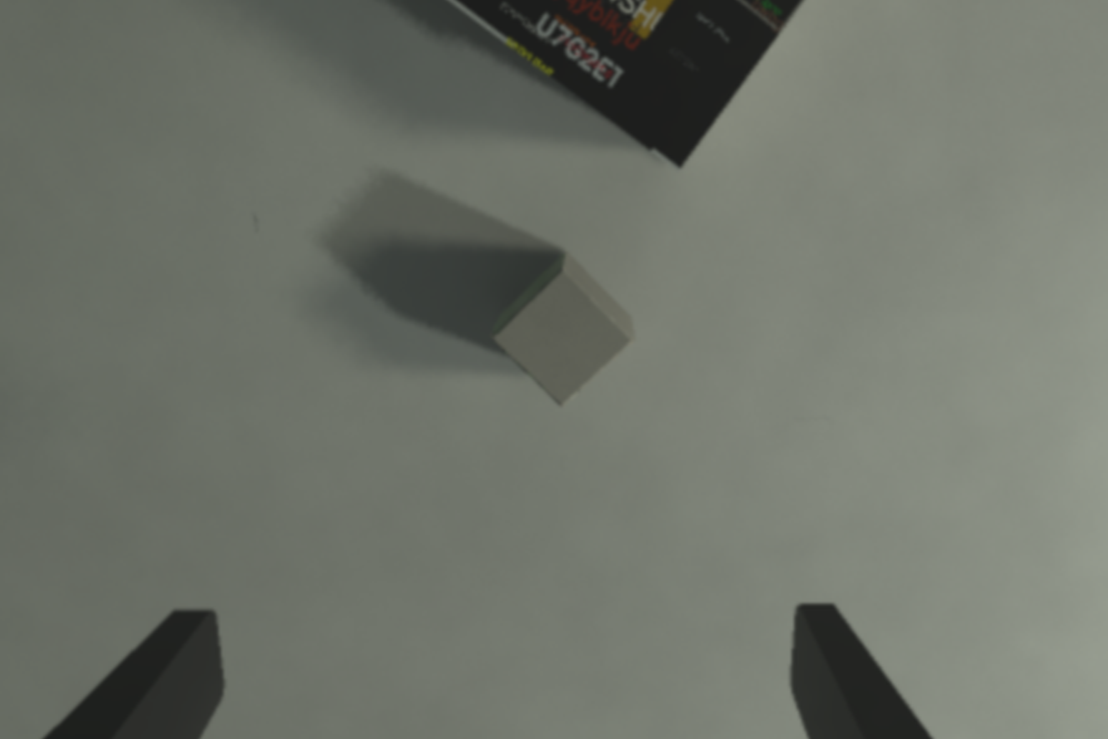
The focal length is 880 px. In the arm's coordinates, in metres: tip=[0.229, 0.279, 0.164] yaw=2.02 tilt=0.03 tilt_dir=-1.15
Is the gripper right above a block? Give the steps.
Block: at (564, 330)
Spot straight below the gripper: (542, 443)
Gap right in the picture ≈ 0.007 m
Gap up in the picture ≈ 0.037 m
Picture right, in the arm's axes = (cos(yaw), sin(yaw)) = (cos(2.02), sin(2.02)) = (-0.434, 0.901)
Picture up, in the arm's axes = (-sin(yaw), cos(yaw)) = (-0.901, -0.434)
Move = gap right × picture right + gap up × picture up = 0.007 × (-0.434, 0.901) + 0.037 × (-0.901, -0.434) = (-0.036, -0.010) m
Goal = tip + move = (0.229, 0.279) + (-0.036, -0.010) = (0.193, 0.269) m
Length of the move = √((-0.036)² + (-0.010)²) = 0.037 m
Lined up (within 0.02 m)? 0.037 ≥ 0.02, so no
